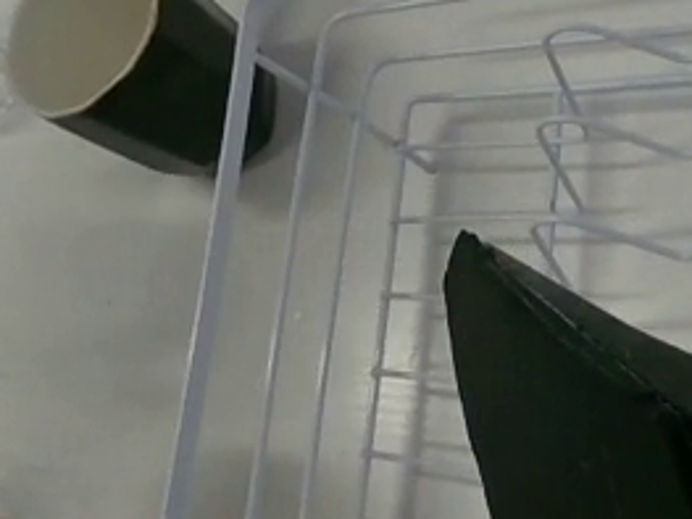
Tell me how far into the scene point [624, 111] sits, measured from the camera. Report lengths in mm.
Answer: Looks like 408 mm.
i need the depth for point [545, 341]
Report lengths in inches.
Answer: It's about 4.4 in away.
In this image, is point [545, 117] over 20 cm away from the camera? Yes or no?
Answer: yes
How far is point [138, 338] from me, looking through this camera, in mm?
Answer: 490 mm.
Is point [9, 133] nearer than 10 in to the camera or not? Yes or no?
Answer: no
